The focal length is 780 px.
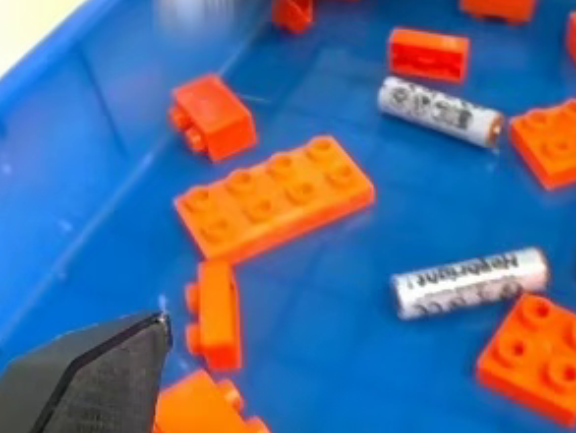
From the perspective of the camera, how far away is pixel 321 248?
252 mm

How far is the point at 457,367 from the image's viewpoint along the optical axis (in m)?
0.21

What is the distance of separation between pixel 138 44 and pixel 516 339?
0.524 ft

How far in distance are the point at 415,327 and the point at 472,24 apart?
0.16 metres

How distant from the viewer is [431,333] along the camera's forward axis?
0.22m

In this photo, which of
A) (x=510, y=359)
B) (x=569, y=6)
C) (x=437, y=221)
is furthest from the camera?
(x=569, y=6)

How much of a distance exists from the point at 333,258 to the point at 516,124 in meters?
0.08

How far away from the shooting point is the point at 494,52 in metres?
0.31

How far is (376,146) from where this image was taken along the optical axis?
0.925ft

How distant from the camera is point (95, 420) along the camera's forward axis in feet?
0.26

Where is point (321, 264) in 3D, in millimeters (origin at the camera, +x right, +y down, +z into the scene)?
(11, 16, 247)

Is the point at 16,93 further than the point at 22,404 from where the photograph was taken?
Yes

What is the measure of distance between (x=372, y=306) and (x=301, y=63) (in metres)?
0.12

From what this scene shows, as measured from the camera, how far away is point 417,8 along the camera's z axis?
1.111ft

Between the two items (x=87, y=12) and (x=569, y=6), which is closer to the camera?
(x=87, y=12)

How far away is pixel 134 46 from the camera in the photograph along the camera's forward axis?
10.68 inches

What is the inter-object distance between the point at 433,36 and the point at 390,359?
5.46 inches

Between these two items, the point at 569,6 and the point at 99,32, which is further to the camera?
the point at 569,6

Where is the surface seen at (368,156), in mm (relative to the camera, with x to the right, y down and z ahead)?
(29, -21, 279)

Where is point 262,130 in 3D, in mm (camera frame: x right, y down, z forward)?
(-9, -31, 295)

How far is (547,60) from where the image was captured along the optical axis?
0.999 ft

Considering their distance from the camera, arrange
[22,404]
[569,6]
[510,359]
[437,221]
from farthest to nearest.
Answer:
[569,6]
[437,221]
[510,359]
[22,404]
